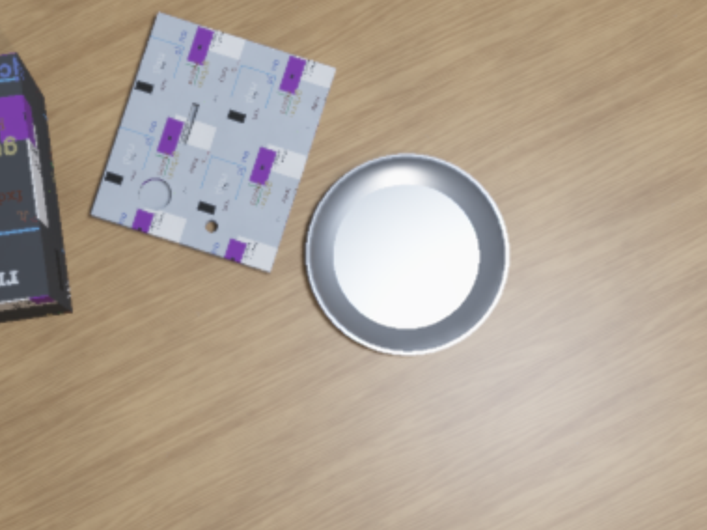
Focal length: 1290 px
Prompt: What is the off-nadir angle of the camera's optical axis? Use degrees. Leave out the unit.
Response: 9

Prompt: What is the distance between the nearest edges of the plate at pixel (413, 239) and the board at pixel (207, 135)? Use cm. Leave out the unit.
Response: 1.6

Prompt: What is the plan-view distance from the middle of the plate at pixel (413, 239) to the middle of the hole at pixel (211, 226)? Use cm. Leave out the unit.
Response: 13.2

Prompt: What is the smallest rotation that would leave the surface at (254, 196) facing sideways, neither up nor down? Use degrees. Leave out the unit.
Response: 90

